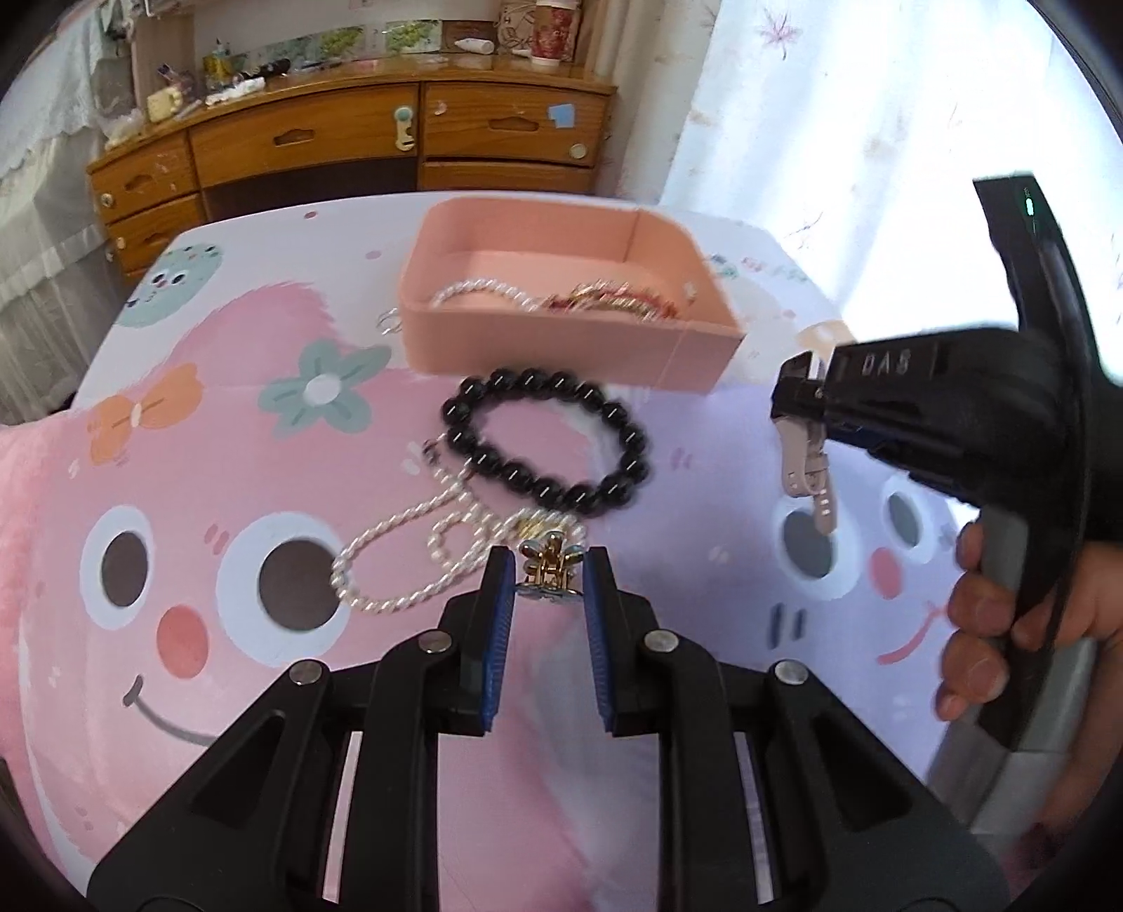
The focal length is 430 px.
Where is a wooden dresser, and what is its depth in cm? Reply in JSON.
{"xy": [462, 121], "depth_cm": 61.5}
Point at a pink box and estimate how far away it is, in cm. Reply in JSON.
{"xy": [544, 248], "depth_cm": 29.7}
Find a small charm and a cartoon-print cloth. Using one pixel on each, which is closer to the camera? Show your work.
Small charm: pixel (547, 568), depth ≈ 13.3 cm
Cartoon-print cloth: pixel (247, 419), depth ≈ 19.1 cm
Comparison: 13.3 < 19.1
Closer: small charm
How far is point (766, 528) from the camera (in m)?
0.201
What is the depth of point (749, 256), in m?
0.374
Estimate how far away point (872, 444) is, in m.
0.153
